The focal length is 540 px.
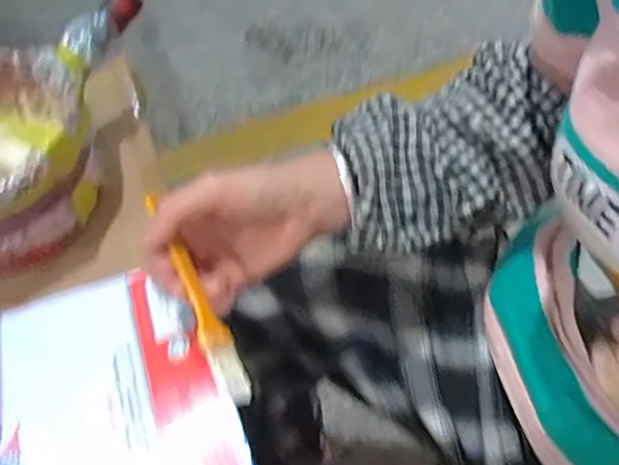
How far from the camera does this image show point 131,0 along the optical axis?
1.583ft

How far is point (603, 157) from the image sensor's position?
0.696 feet

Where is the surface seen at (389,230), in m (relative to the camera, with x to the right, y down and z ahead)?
(0.052, -0.001, 0.352)

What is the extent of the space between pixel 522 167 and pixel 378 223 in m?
0.106

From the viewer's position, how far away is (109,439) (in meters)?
0.363

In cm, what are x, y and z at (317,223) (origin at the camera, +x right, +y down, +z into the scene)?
(0.5, -0.6, 35.3)

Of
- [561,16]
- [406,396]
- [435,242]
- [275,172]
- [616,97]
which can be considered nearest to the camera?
[616,97]

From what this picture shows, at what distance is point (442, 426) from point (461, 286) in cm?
11.5

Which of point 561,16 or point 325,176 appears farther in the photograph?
point 325,176

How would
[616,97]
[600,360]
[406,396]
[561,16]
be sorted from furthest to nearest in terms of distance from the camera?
[406,396], [600,360], [561,16], [616,97]

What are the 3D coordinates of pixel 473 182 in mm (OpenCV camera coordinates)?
(107, -33, 356)

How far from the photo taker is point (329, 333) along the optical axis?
47.6 cm

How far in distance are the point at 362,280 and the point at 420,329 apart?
0.208ft

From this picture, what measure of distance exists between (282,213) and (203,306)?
0.254ft

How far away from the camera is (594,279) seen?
303mm

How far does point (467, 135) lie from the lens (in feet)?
1.200

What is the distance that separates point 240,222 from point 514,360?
217 mm

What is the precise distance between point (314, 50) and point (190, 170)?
0.621m

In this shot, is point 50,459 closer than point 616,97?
No

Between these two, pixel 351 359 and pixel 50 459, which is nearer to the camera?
pixel 50 459

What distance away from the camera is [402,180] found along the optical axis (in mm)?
359

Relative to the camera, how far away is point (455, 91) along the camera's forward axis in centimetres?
38.2

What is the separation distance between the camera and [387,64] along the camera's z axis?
5.802ft
